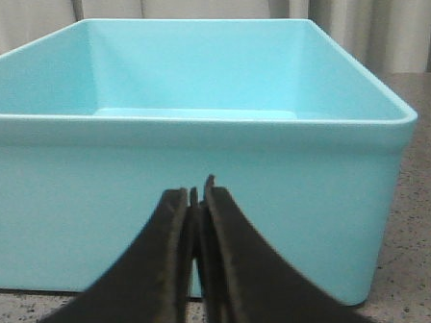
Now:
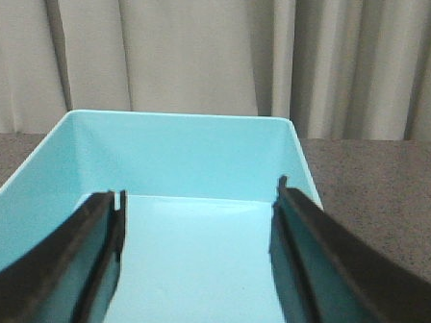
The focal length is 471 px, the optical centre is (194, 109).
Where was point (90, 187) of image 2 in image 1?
[108, 104]
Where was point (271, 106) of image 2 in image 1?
hidden
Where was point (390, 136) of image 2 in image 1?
[412, 69]
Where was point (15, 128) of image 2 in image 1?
hidden
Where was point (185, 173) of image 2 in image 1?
[201, 84]
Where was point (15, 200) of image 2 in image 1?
[29, 69]
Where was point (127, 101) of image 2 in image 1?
hidden
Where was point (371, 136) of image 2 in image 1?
[394, 69]
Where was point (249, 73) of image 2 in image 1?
[265, 6]
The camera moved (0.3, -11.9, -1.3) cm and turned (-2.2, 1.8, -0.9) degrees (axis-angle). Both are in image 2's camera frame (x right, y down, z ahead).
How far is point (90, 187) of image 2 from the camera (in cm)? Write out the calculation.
In image 1: (108, 104)
Lens distortion: small
Without the rotation = (108, 104) rotated by (2.2, -1.8, 0.9) degrees = (93, 84)
Parallax in y = 84 - 187 = -103 px
Pixels from centre = 84 - 109 = -25 px
Depth = (focal length × move down - pixels from centre × move ahead) / parallax = (471 × (-11.9) - (-25) × (-1.3)) / (-103) = (-5604.9 - 32.5) / (-103) = -5637.4 / (-103) = 54.7 cm
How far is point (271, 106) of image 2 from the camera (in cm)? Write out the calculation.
In image 1: hidden, so can't triangulate
Estimated depth ≈ 71.3 cm
